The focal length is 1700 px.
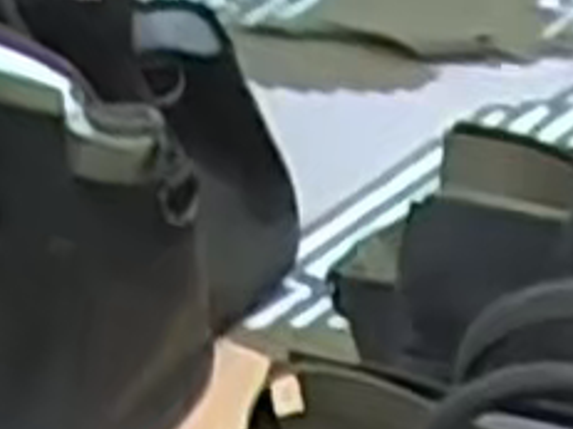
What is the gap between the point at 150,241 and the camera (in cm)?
75.9

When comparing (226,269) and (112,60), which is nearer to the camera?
(112,60)

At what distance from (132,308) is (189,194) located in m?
0.058

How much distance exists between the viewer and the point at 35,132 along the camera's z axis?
75.1 centimetres

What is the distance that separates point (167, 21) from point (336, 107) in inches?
12.48

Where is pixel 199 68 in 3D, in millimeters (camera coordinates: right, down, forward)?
(-45, -75, 876)

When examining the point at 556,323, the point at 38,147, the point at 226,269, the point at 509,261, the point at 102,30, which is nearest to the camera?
the point at 556,323

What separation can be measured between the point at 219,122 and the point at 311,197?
0.971 feet

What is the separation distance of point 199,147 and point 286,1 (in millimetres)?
380

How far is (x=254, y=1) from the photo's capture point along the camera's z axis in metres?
1.283

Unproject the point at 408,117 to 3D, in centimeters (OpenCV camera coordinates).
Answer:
(8.2, -6.5, 114.2)

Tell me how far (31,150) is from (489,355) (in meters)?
0.299

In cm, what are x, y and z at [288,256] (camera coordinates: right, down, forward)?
(0.1, 2.4, 97.2)

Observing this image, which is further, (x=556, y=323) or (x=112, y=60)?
(x=112, y=60)

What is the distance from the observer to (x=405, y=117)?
114.2 cm

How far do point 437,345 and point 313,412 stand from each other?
0.268 ft

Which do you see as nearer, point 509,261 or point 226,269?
point 509,261

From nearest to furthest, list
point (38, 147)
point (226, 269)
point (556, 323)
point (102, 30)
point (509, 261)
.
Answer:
point (556, 323), point (509, 261), point (38, 147), point (102, 30), point (226, 269)

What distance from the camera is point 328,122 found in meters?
1.165

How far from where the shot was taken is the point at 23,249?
0.761 m

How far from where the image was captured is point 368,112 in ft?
3.776

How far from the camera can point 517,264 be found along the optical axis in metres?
0.643

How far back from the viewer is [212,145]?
36.35 inches
